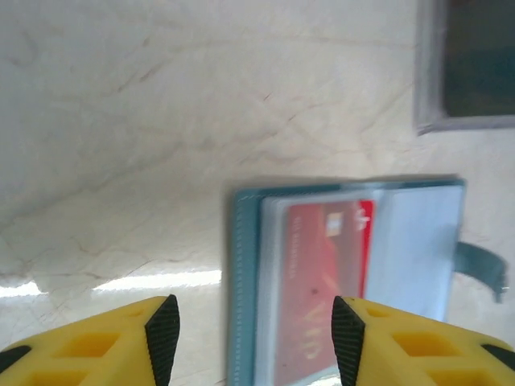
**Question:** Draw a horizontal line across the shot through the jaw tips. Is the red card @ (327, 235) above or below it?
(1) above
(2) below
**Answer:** (1) above

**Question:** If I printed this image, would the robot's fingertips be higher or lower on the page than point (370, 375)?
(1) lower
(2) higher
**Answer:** (2) higher

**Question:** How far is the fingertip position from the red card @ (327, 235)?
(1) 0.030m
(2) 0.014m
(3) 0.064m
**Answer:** (3) 0.064m

